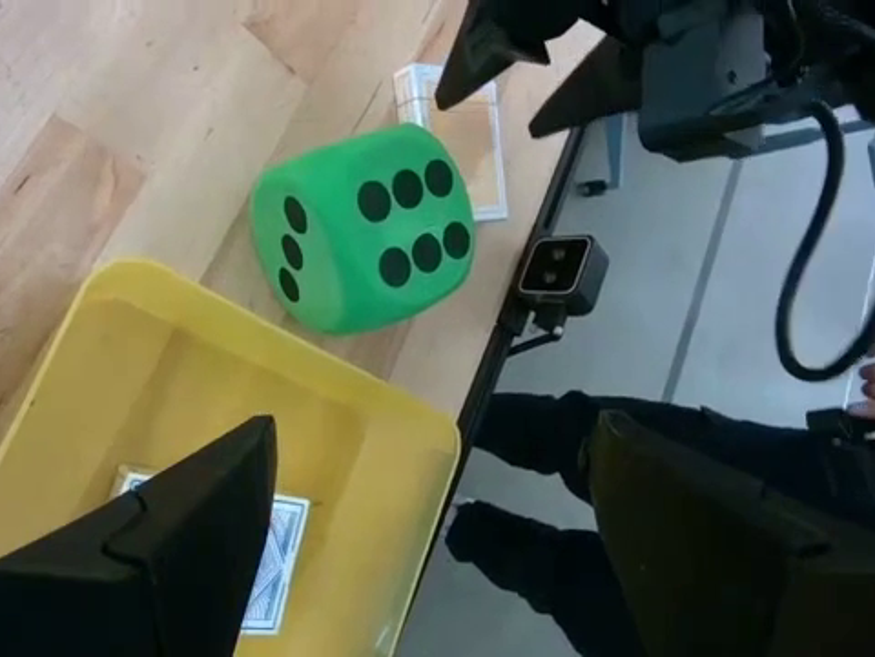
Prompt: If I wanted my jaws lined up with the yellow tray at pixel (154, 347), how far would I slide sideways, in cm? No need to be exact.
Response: left 11 cm

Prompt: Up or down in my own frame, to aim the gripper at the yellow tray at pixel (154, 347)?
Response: down

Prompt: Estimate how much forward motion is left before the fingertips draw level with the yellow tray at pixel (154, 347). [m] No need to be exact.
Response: about 0.15 m

